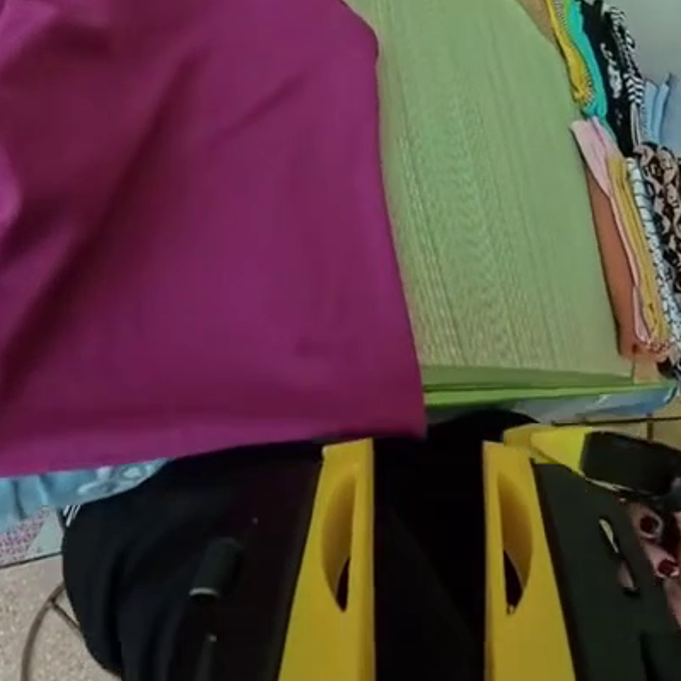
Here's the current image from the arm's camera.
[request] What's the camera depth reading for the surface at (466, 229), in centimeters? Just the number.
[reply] 47.1
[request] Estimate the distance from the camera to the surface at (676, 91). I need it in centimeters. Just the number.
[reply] 118.3
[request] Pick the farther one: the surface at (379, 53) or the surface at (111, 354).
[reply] surface at (379, 53)
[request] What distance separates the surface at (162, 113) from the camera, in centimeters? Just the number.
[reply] 23.3
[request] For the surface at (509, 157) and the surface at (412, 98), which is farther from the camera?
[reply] surface at (509, 157)
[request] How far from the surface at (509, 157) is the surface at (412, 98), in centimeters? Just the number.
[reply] 21.2
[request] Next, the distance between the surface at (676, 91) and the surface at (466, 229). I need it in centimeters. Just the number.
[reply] 132.9
